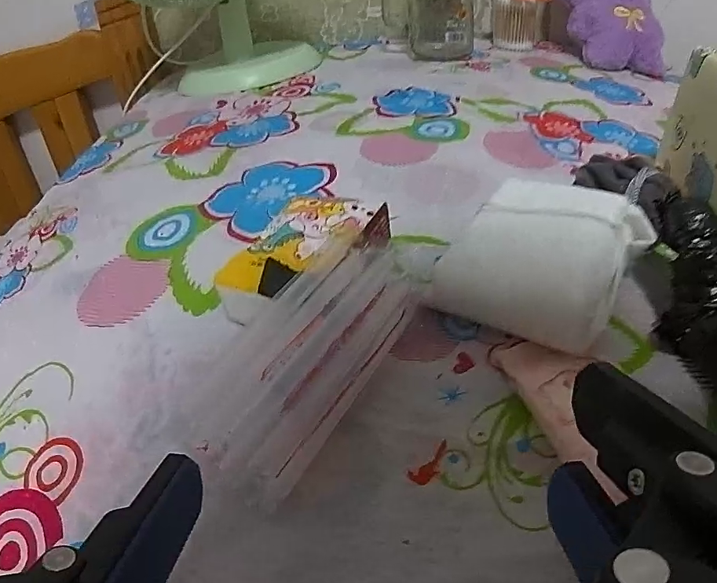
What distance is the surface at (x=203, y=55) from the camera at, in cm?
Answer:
Estimated at 61.5 cm.
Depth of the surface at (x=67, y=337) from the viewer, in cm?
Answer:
21.0 cm, roughly.
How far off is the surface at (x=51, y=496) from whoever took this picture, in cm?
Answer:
Roughly 14.4 cm from the viewpoint.
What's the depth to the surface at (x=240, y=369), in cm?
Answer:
I'd say 14.3 cm.
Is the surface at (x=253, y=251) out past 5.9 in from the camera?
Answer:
yes
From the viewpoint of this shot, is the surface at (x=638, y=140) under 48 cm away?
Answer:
yes
